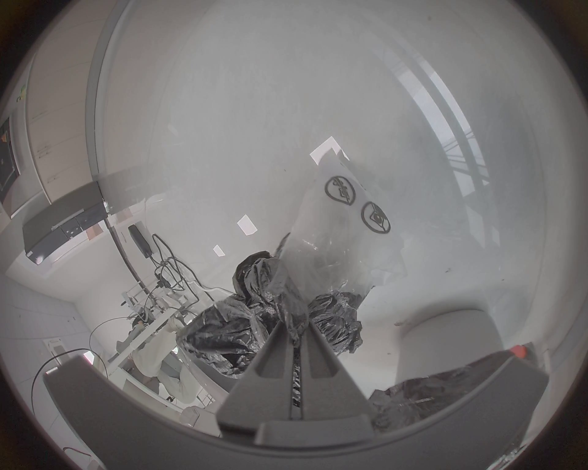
**Question:** For this image, determine the depth of the point at [326, 121].
**Answer:** Around 5in.

**Question:** How far is the point at [257, 104] from me, looking through this camera?
**Answer:** 6in.

**Question:** So how far away from us is the point at [255, 151] in this picture?
**Answer:** Somewhere near 7in.

**Question:** What's the z-distance of the point at [416, 282] from the camera?
**Answer:** Roughly 7in from the viewpoint.

**Question:** Tell me the distance from the camera to the point at [304, 155].
**Answer:** It's 7in away.

